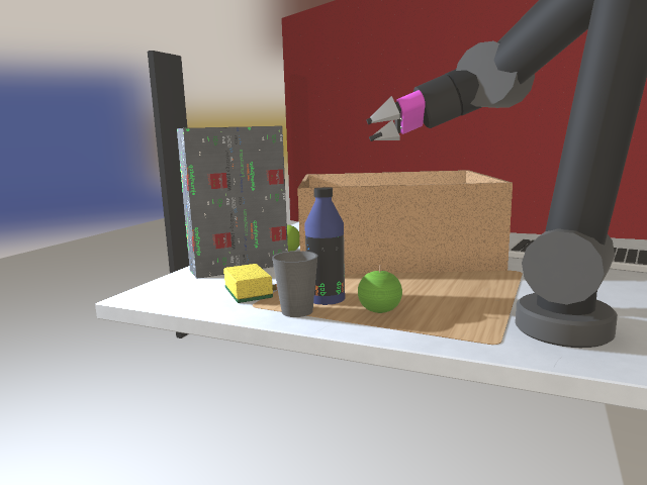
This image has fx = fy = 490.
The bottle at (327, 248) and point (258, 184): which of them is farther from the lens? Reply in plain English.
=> Checking the bottle at (327, 248) against point (258, 184), the farther from the camera turns out to be point (258, 184).
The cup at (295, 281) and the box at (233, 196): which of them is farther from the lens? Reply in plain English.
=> Checking the cup at (295, 281) against the box at (233, 196), the farther from the camera turns out to be the box.
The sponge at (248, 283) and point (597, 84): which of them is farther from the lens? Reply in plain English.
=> Checking the sponge at (248, 283) against point (597, 84), the farther from the camera turns out to be the sponge at (248, 283).
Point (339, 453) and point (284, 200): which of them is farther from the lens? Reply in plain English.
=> Checking point (339, 453) against point (284, 200), the farther from the camera turns out to be point (339, 453).
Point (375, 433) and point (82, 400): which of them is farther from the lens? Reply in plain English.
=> Checking point (375, 433) against point (82, 400), the farther from the camera turns out to be point (82, 400).
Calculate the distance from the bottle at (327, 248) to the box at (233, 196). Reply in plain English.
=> The Euclidean distance from the bottle at (327, 248) to the box at (233, 196) measures 11.1 inches.
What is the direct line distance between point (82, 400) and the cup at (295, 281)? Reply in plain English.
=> The vector from point (82, 400) to the cup at (295, 281) has a length of 74.5 inches.
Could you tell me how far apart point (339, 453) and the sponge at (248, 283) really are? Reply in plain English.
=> The distance of point (339, 453) from the sponge at (248, 283) is about 47.2 inches.
